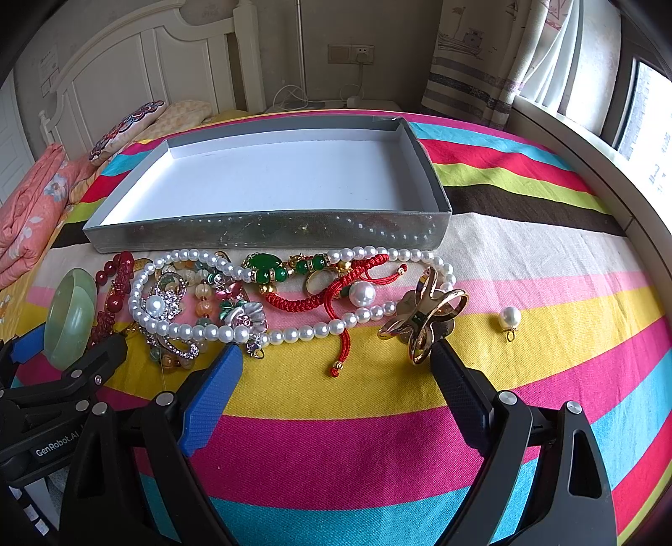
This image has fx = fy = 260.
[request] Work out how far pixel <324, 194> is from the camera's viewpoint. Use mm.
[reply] about 190 millimetres
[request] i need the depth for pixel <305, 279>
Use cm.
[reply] about 14.5 centimetres
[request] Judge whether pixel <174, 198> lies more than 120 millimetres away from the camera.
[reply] yes
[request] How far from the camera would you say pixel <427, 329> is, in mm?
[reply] about 109 millimetres
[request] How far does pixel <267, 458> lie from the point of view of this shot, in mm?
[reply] about 88 millimetres
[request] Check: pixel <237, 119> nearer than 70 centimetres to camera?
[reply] yes
